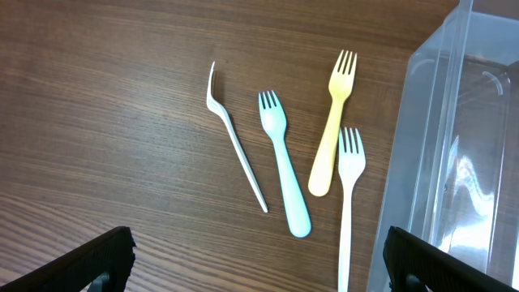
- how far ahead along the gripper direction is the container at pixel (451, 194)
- Still 151 mm.
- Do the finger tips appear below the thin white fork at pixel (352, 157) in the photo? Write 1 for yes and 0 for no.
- 1.
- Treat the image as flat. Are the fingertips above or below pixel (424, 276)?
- The fingertips appear above pixel (424, 276) in the image.
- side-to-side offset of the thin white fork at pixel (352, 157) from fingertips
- Approximately 93 mm right.
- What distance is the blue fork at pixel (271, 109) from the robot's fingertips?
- Close to 197 mm.
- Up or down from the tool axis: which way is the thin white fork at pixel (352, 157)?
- Move the gripper down.
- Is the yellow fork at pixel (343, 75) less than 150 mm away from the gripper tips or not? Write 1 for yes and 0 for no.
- 0
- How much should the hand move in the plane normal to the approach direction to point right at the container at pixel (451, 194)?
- You'd move 198 mm right and 91 mm down.
